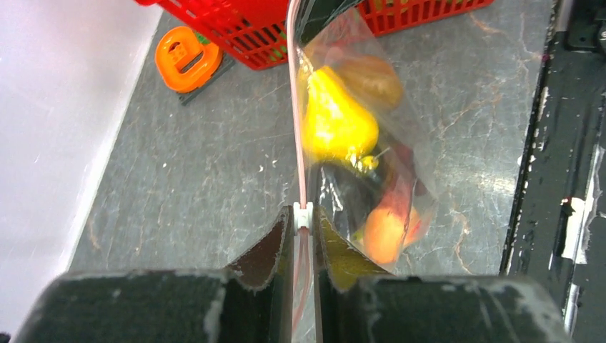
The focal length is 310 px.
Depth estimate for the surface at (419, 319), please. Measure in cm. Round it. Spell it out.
three centimetres
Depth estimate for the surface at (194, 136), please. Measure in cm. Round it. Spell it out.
fifty-six centimetres
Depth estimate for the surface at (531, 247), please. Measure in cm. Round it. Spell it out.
thirty-six centimetres
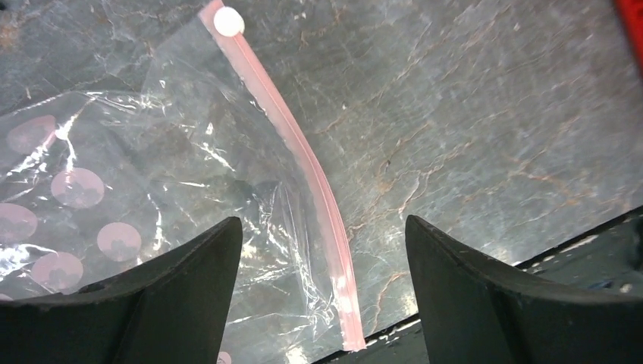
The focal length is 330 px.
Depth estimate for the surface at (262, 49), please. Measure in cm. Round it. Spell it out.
twenty-four centimetres
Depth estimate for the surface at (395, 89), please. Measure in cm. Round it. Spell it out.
twenty-seven centimetres
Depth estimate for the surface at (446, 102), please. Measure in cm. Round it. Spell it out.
twenty-eight centimetres
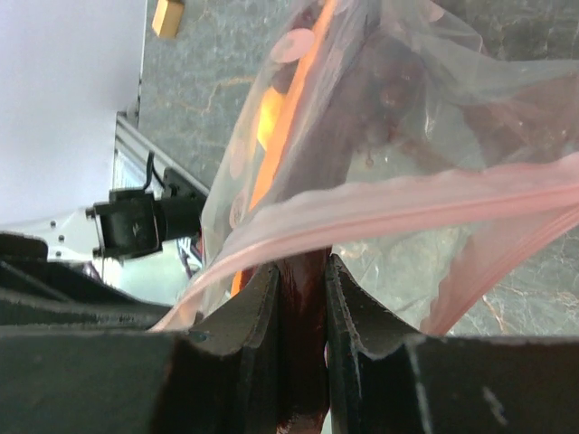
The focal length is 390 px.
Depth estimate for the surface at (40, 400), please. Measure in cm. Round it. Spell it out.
three centimetres
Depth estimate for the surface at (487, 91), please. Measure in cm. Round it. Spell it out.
twenty-seven centimetres
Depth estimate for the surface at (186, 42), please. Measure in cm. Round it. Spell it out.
fifty-five centimetres
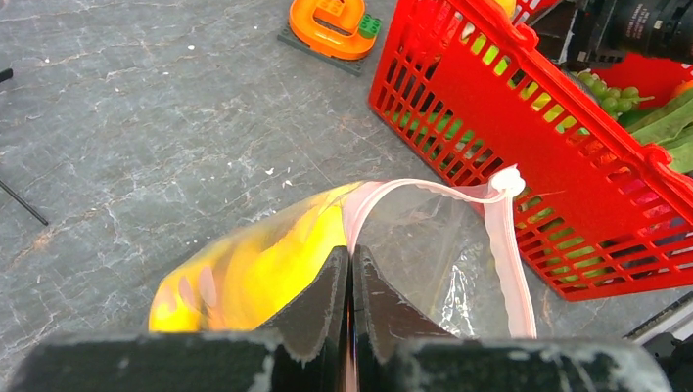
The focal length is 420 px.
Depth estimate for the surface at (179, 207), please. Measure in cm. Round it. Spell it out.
forty-five centimetres
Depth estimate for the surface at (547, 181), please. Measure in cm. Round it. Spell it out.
forty-three centimetres
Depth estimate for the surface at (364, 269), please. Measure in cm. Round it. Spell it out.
twelve centimetres
